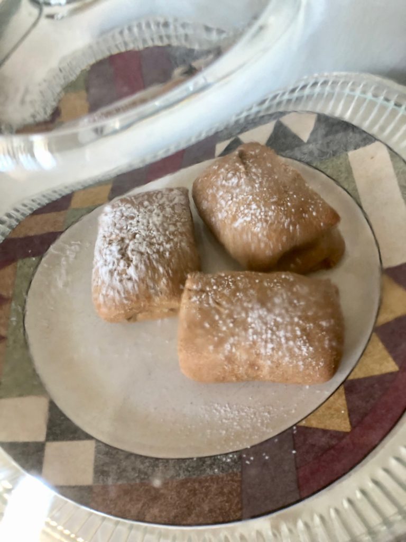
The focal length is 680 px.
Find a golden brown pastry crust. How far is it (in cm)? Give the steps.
Position in the image: (259, 328)
Endpoints: (180, 325), (342, 330)
Size in the image = sqrt((342 - 180)^2 + (330 - 325)^2) = 162 px
Actual size: about 8.2 cm
Depth = focal length * actual size / size in the image = 680 * 8.2 / 162 = 34.4 cm
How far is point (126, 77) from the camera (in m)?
0.432
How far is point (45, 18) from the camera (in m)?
0.430
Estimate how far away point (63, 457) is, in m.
0.365
